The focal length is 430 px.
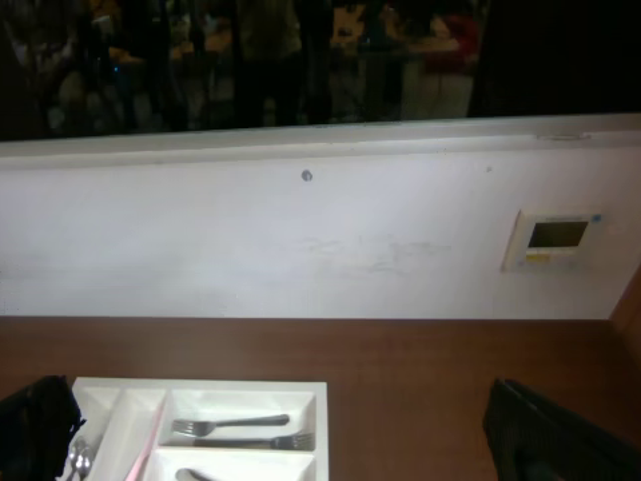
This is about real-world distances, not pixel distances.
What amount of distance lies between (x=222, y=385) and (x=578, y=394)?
1.944ft

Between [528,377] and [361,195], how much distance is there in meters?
0.432

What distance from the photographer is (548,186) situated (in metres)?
0.702

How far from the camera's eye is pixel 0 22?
0.775 meters

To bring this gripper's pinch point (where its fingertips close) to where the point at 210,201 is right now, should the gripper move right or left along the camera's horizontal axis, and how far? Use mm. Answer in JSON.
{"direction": "left", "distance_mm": 176}

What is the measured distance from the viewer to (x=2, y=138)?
79.1cm

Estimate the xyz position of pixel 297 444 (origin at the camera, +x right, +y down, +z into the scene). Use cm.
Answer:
(-3.7, 31.6, 67.0)

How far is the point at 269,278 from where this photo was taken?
2.696ft

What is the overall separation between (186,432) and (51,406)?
2.225 feet

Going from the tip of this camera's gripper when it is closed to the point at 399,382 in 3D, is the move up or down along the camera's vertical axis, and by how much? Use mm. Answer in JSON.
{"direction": "down", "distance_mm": 213}

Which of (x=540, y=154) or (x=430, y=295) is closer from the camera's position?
(x=540, y=154)

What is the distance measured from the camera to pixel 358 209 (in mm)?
726

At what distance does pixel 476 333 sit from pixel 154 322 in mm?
642

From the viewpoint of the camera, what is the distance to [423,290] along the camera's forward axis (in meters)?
0.841

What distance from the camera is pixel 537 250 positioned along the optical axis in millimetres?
779

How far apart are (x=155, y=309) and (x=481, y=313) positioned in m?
0.656

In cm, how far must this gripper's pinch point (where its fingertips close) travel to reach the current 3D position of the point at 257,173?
61.2

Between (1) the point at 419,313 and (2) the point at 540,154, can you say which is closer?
(2) the point at 540,154

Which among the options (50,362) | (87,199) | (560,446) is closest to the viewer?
(560,446)

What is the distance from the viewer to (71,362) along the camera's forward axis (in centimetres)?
79.2

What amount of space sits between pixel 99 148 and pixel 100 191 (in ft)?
0.250

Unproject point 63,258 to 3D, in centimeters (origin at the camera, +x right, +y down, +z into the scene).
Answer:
(-49.8, 3.5, 79.1)

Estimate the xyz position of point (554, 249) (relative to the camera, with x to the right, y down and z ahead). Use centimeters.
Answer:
(39.6, 1.5, 77.7)

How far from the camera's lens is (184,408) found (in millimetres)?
700

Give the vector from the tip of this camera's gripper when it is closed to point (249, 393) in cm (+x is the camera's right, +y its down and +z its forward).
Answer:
(-10.8, 21.5, 60.4)

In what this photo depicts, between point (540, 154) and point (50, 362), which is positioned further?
point (50, 362)

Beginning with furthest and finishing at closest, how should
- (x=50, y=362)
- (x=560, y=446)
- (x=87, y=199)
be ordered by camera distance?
(x=50, y=362), (x=87, y=199), (x=560, y=446)
